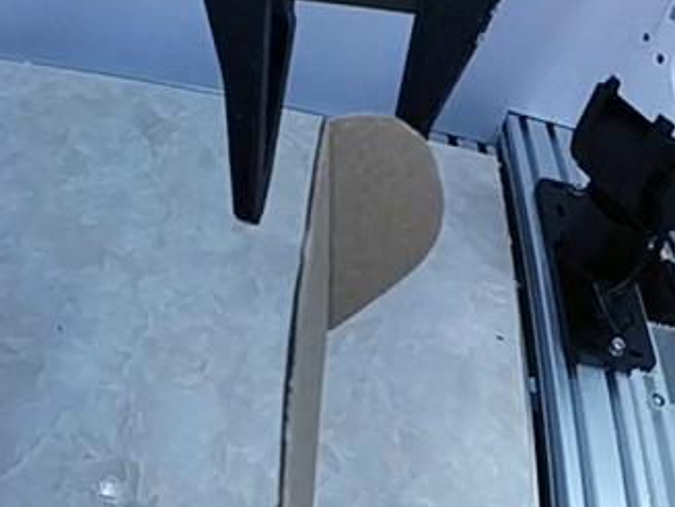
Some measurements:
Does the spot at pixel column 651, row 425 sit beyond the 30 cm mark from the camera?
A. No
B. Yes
B
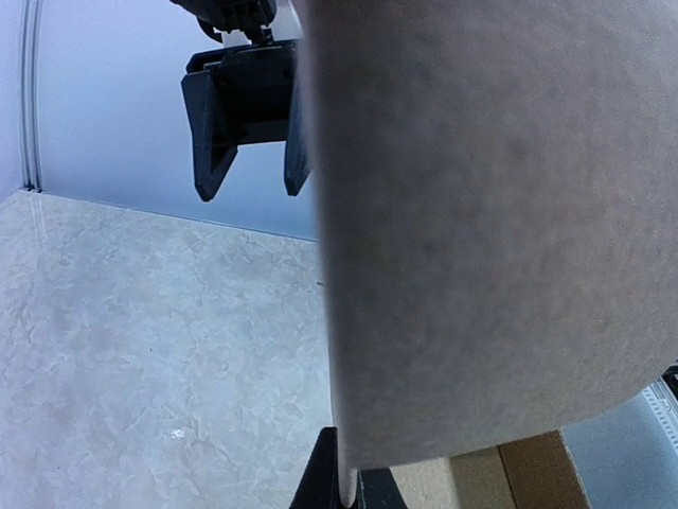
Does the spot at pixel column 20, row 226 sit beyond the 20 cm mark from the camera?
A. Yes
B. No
A
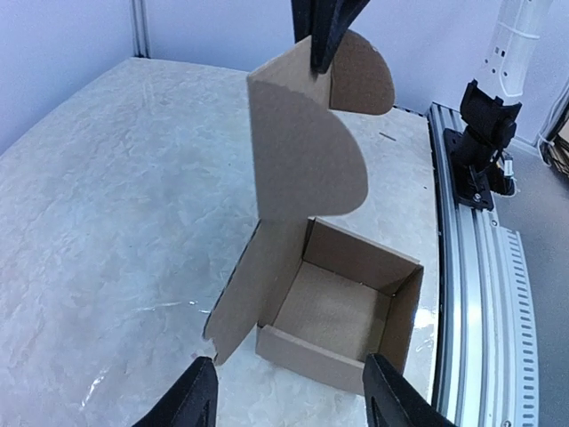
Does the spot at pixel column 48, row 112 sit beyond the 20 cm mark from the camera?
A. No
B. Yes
B
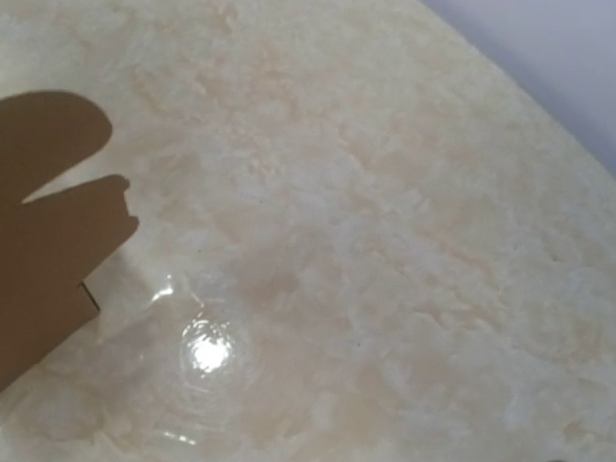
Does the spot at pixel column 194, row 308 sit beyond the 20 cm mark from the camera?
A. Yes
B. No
A
